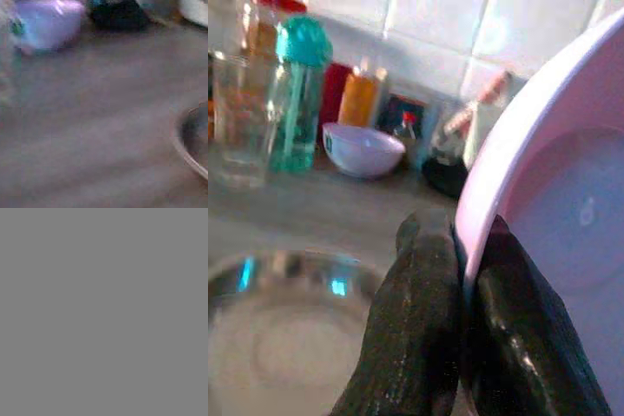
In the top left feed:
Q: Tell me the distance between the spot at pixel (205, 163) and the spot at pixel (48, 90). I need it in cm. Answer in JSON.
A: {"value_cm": 21.7}
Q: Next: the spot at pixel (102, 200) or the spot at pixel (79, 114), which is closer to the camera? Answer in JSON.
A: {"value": "spot at pixel (102, 200)"}
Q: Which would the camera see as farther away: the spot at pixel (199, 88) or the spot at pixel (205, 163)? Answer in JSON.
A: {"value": "spot at pixel (199, 88)"}
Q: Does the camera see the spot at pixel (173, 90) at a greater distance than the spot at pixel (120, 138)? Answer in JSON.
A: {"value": true}
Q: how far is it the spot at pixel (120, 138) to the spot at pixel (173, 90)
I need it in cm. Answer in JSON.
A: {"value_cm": 11.4}
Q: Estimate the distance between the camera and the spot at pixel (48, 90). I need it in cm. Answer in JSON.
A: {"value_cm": 42.7}
